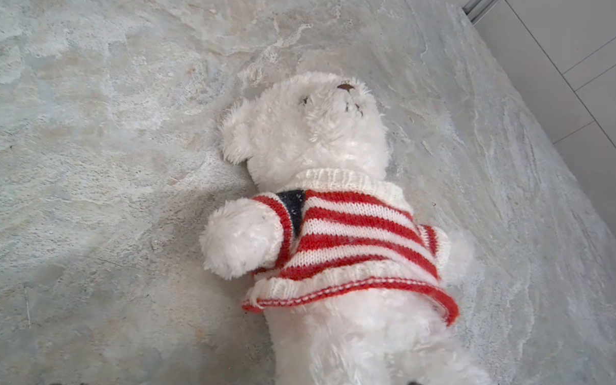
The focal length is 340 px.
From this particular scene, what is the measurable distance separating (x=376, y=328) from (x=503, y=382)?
0.795ft

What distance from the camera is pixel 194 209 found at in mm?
262

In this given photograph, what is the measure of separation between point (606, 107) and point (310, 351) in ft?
2.447

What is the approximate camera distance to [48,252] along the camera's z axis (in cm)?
19.0

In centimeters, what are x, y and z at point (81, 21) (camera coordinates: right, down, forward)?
(-21.2, -15.1, 28.6)

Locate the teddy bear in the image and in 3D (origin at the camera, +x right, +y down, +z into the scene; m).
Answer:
(315,129), at (0.003, -0.042, 0.260)

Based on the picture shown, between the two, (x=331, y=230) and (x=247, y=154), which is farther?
(x=247, y=154)

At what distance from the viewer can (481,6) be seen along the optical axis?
2.734ft

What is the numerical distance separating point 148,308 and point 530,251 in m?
0.472

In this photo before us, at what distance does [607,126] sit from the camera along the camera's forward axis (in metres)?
0.705

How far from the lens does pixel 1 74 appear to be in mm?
223

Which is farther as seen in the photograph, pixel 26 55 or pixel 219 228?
pixel 26 55

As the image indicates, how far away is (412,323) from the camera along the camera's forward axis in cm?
20.3

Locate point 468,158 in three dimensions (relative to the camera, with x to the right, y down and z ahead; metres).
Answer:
(0.209, -0.042, 0.528)

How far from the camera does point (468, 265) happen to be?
1.349 ft

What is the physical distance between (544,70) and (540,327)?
52.2 cm

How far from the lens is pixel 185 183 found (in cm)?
26.9

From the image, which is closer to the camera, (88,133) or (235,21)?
(88,133)
